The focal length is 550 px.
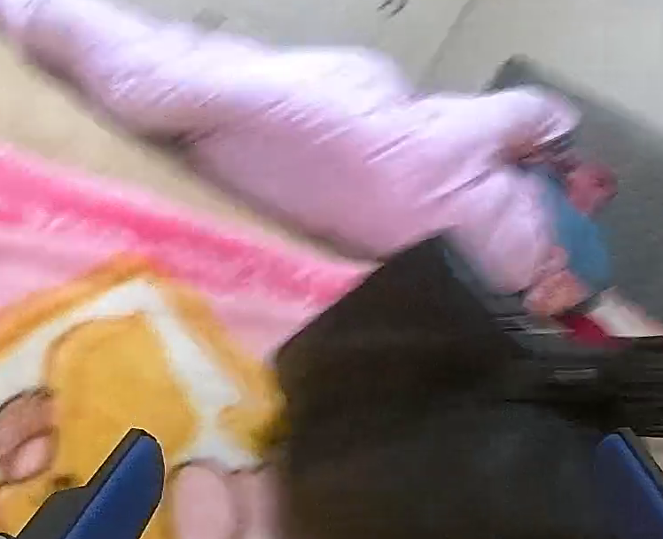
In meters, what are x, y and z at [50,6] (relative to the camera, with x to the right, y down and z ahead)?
(-0.626, -0.575, 0.983)

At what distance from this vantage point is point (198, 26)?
92.93 inches

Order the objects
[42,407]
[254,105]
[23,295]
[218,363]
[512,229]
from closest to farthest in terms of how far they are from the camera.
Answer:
1. [42,407]
2. [23,295]
3. [218,363]
4. [254,105]
5. [512,229]

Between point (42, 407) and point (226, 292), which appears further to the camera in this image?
point (226, 292)

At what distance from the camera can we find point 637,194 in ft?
4.760

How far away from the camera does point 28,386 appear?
0.329 metres

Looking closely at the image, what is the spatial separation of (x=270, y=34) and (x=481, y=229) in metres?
1.995

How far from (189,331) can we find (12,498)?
0.803ft

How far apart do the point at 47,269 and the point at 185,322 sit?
0.137 m

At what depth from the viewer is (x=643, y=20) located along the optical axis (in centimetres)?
179.6

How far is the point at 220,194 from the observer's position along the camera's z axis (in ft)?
2.888

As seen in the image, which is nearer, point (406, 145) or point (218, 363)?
point (218, 363)

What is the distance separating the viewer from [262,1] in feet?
7.870

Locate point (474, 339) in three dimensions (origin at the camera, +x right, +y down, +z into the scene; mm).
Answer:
(67, 33, 250)

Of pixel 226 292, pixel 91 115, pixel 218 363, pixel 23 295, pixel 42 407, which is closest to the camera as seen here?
pixel 42 407

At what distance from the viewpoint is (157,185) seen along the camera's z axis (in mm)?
777

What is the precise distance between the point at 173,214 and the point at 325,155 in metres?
0.271

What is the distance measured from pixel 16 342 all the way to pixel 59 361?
3.7cm

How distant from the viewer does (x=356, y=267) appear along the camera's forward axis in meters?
0.845

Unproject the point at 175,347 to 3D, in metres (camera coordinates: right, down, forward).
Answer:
(-0.135, 0.066, 0.453)

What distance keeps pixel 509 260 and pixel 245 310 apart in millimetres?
643

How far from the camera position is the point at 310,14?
8.237 feet

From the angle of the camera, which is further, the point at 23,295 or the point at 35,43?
the point at 35,43
